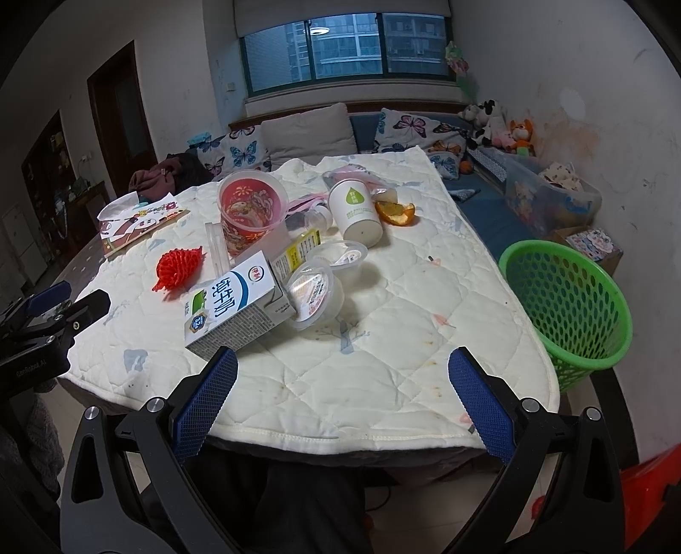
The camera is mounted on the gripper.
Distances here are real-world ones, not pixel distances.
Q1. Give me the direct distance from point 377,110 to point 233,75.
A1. Somewhere around 1.384 m.

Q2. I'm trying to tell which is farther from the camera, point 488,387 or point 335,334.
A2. Probably point 335,334.

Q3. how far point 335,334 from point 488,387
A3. Around 0.182 m.

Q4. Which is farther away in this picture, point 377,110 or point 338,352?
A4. It's point 377,110.

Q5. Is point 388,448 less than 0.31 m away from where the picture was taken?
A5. yes

